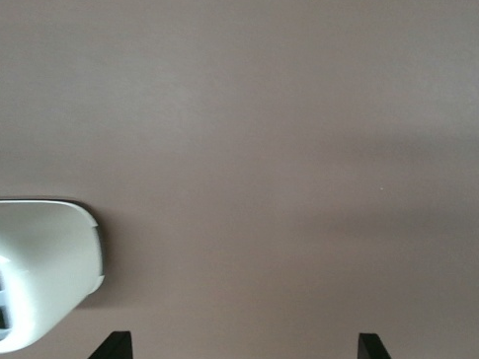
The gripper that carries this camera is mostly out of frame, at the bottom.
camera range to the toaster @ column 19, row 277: 36.1 centimeters.
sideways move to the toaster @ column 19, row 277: Left by 22.7 centimeters.
